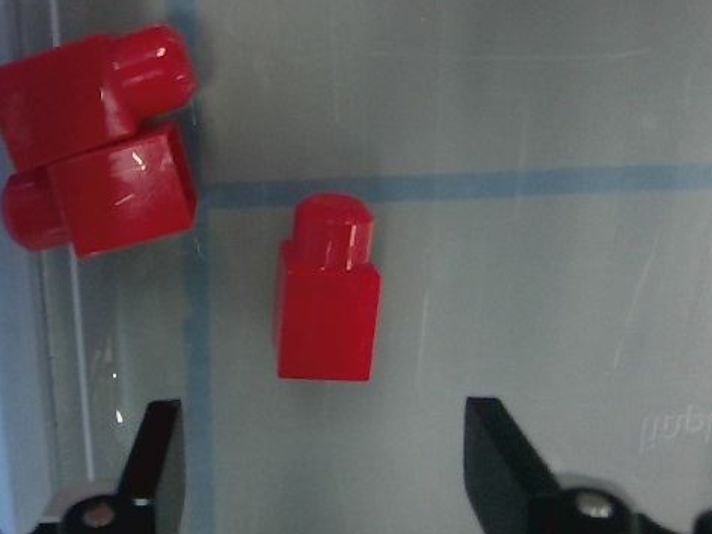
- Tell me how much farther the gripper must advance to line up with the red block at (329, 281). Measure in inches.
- 2.5 inches
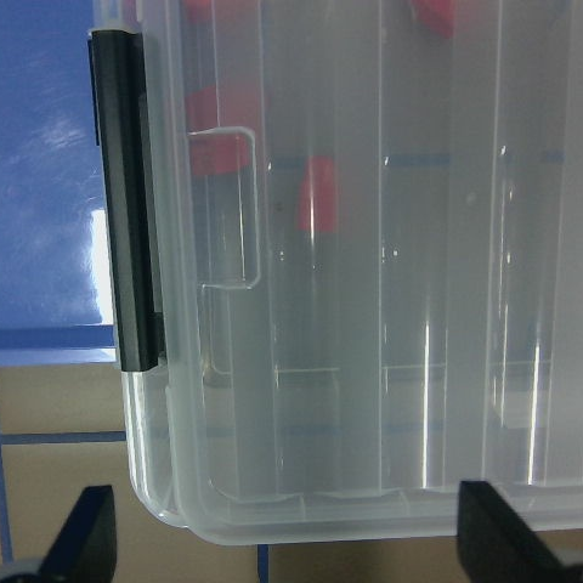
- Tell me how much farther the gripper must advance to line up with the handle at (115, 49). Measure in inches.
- 5.3 inches
